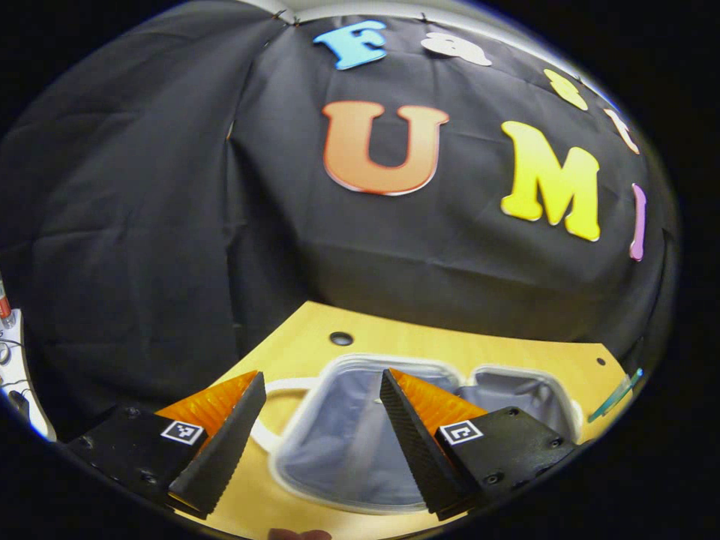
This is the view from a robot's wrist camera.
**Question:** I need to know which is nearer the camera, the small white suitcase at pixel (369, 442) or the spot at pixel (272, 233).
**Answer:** small white suitcase at pixel (369, 442)

